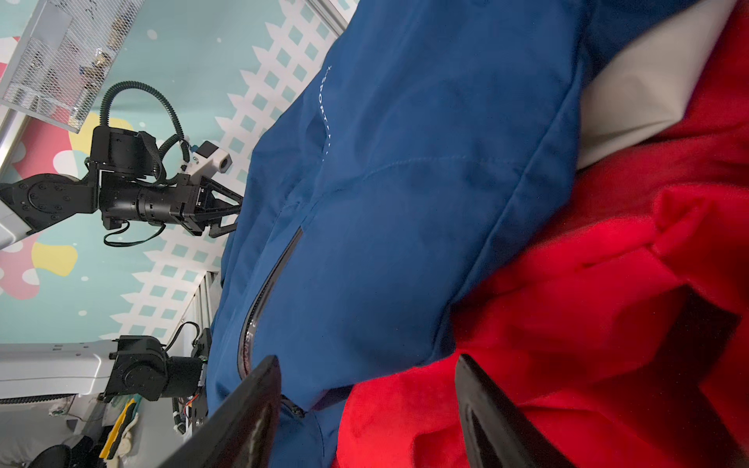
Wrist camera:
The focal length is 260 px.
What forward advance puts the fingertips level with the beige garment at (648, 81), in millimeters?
About 58 mm.
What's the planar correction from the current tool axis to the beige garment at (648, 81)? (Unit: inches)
Right by 4.4 in, then up by 3.5 in.
